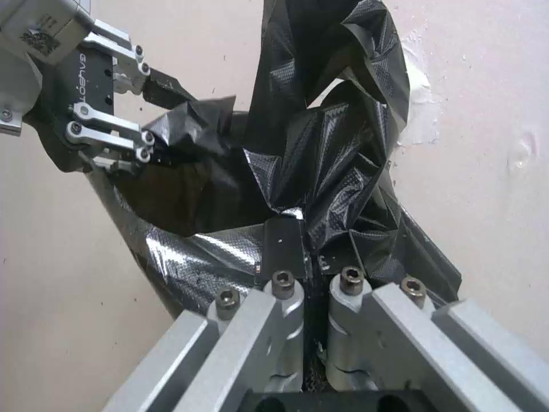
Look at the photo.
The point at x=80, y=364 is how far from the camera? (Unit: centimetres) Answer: 47.6 centimetres
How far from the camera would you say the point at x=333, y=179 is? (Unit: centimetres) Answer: 13.2 centimetres
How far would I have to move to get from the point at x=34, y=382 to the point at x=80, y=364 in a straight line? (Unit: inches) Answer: 4.6 inches
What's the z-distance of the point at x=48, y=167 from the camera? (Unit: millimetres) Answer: 521 millimetres
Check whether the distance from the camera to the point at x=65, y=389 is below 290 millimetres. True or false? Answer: false
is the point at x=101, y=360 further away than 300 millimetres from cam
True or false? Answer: true
